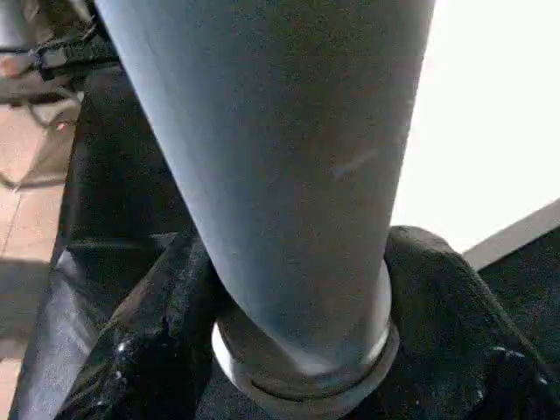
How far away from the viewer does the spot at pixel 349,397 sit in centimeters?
about 9.1 cm
